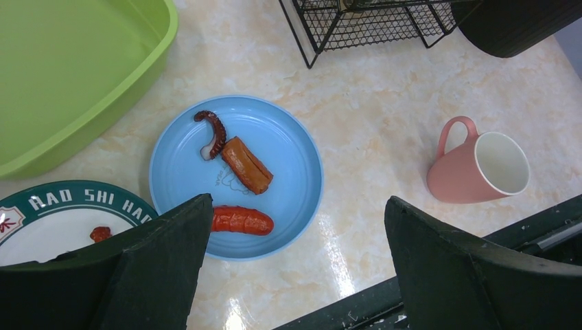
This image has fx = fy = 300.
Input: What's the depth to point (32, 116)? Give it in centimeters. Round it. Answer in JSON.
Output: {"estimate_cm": 32}
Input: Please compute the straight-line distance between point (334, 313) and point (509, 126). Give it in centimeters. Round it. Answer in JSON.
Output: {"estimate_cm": 45}
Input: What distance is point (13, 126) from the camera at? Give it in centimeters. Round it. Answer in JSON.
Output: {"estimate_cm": 32}
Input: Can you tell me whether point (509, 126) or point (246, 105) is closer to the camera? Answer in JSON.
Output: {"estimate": "point (246, 105)"}
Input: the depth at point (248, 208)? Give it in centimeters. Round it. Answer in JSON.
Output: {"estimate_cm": 34}
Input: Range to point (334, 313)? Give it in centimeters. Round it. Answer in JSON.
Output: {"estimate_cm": 35}
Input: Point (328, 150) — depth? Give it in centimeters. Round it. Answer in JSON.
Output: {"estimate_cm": 41}
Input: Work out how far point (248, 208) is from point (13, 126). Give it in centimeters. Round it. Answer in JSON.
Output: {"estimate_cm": 27}
